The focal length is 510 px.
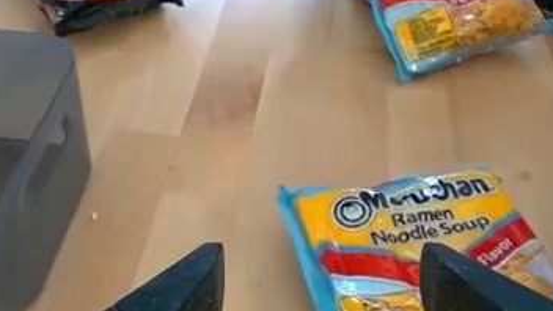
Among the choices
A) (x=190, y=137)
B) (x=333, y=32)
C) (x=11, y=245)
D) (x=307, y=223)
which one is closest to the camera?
(x=11, y=245)

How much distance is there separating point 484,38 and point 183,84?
0.772 ft

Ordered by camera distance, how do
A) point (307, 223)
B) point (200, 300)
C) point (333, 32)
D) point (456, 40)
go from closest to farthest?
point (200, 300)
point (307, 223)
point (456, 40)
point (333, 32)

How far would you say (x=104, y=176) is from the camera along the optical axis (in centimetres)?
32.1

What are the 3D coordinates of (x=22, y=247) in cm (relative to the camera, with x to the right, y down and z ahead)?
(-12.3, 4.4, 24.2)

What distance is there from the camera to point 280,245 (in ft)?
0.97

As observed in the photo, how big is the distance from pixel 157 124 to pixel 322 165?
0.12 meters

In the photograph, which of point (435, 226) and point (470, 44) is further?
point (470, 44)

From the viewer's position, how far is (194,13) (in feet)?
1.46

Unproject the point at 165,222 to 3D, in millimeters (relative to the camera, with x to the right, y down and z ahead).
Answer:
(-66, 40, 301)

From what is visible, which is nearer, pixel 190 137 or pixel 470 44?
pixel 190 137

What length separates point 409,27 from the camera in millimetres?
393

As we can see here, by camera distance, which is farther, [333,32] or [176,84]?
[333,32]

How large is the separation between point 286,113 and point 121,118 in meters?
0.12

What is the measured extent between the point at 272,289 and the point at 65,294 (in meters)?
0.11

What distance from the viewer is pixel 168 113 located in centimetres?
36.1

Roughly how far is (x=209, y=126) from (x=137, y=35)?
0.397ft

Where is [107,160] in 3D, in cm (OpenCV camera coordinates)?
(-11.0, 0.4, 32.9)

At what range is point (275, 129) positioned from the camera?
0.36m

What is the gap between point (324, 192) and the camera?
0.951 feet

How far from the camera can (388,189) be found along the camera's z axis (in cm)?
29.5

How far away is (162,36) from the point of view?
1.375 feet

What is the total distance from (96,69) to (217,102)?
0.10 meters
